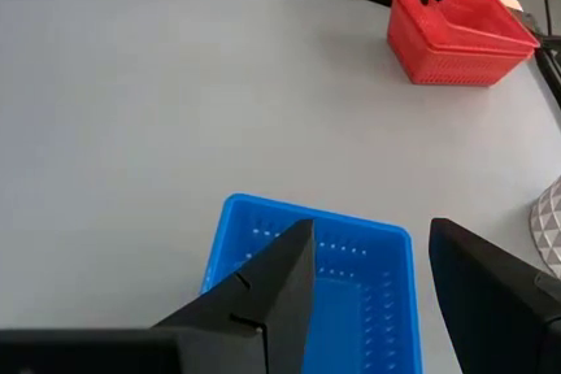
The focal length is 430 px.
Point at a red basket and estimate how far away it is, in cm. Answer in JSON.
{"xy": [459, 40], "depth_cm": 44.8}
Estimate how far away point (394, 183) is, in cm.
37.5
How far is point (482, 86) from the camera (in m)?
0.52
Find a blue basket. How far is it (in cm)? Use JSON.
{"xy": [361, 368], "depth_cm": 25.4}
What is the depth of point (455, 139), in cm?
44.2
